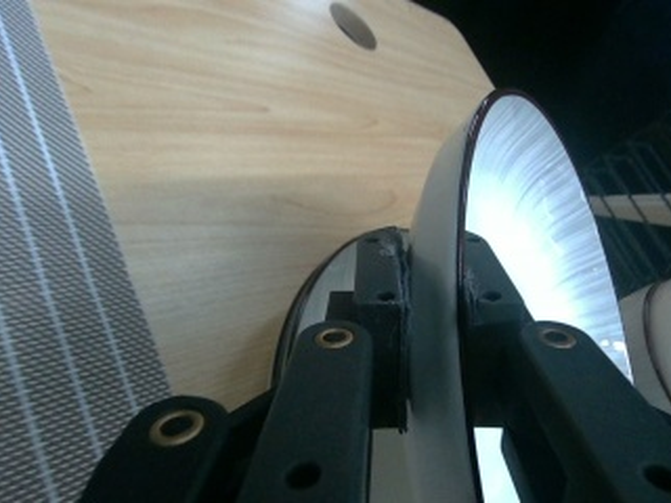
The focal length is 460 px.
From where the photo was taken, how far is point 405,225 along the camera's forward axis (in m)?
0.287

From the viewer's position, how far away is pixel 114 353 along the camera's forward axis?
5.96 inches

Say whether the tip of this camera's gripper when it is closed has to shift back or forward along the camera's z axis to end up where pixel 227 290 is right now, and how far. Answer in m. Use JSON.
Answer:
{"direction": "forward", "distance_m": 0.076}

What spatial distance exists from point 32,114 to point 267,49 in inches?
5.98

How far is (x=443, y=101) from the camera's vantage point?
1.395 feet

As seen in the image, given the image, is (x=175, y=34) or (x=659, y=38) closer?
(x=175, y=34)

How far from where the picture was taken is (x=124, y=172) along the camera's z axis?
0.187 m

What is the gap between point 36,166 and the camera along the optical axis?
0.167 meters

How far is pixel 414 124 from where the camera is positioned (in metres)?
0.365

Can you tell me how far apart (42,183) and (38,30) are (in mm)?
75

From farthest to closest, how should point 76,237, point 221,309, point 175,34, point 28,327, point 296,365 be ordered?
point 175,34 > point 221,309 > point 76,237 > point 28,327 > point 296,365

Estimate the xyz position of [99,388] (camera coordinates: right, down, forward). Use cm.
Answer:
(-7.1, 4.2, 14.4)

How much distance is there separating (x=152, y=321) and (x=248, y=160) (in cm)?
9.9

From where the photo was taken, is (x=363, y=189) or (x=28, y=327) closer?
(x=28, y=327)

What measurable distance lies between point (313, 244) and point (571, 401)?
7.12 inches

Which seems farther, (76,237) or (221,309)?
(221,309)

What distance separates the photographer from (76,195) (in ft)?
0.556

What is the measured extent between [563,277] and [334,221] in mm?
119

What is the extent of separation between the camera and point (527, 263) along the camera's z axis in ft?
0.643

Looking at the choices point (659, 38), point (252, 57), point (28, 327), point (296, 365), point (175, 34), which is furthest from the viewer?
point (659, 38)

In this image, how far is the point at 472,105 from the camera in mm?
473

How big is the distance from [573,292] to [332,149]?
158 millimetres

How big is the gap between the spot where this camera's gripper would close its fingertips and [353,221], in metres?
0.149

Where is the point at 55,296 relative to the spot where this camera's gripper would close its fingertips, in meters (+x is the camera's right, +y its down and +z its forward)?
(-0.107, 0.006, 0.038)

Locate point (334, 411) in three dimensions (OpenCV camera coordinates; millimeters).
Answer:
(0, 21, 58)

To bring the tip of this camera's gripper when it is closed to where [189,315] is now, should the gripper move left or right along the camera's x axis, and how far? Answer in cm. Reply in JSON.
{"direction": "left", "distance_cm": 7.3}

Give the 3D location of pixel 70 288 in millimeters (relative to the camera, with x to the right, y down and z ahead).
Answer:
(-85, 12, 154)
